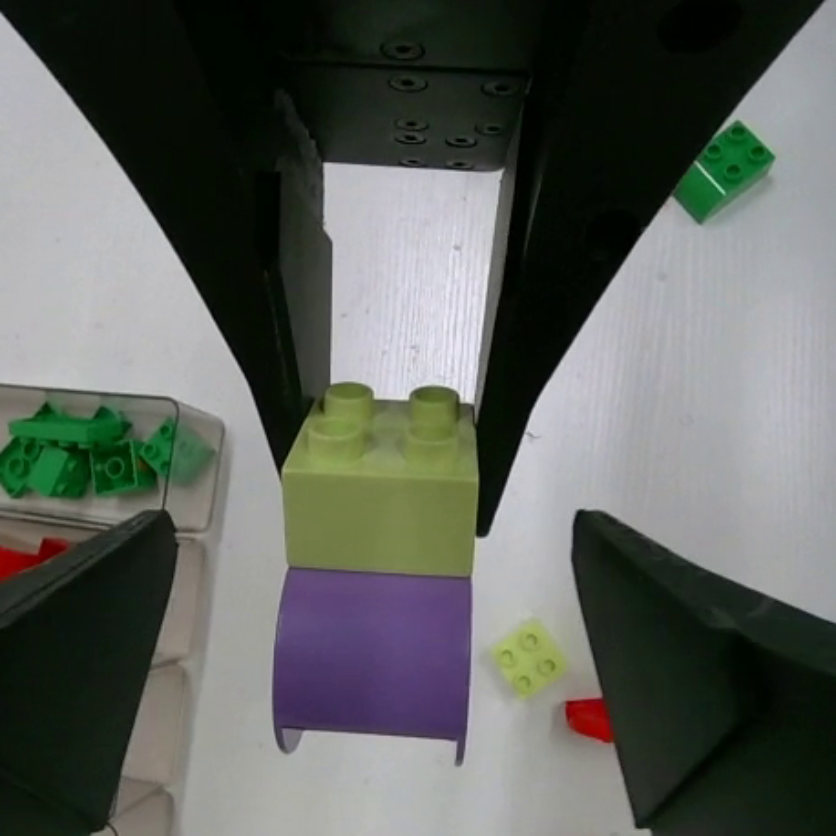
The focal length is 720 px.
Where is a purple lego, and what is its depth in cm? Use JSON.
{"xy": [373, 652], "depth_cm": 11.8}
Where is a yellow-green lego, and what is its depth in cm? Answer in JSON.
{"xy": [380, 475], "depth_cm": 11.6}
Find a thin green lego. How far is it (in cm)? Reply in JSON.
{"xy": [732, 163], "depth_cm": 39.2}
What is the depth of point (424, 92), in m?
0.118
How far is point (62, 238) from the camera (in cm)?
51.3
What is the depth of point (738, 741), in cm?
7.7
